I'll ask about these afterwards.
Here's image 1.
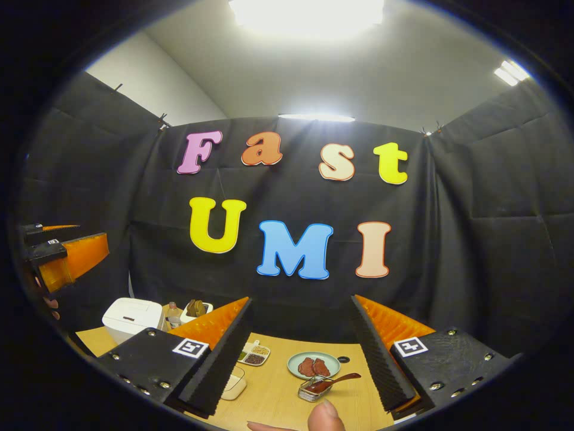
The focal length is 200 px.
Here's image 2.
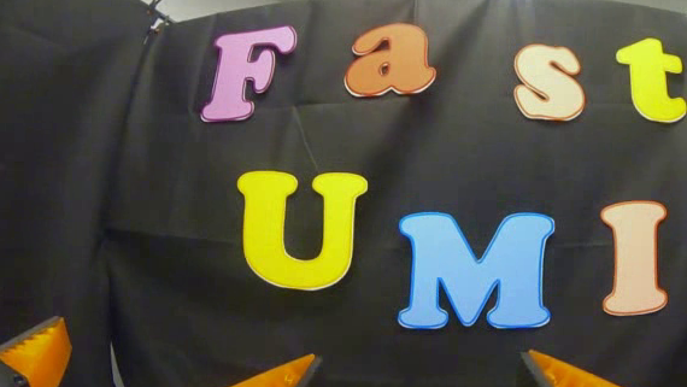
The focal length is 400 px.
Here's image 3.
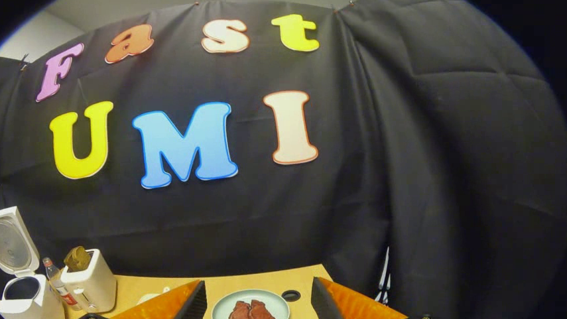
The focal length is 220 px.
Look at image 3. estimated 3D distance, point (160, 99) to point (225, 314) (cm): 81.0
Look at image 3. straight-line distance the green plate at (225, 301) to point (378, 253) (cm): 62.4
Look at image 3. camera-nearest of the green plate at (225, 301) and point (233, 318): point (233, 318)
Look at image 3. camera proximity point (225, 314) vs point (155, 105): point (225, 314)
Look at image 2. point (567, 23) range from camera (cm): 85.6
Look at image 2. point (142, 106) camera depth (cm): 114.7
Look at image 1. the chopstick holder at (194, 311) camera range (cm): 64.0
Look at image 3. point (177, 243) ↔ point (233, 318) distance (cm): 40.8
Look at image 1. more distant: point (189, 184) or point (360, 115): point (360, 115)
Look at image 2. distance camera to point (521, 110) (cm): 84.2
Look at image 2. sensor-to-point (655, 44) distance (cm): 75.2
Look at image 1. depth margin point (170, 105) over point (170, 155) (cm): 61.7
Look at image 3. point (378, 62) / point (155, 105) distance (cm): 88.9
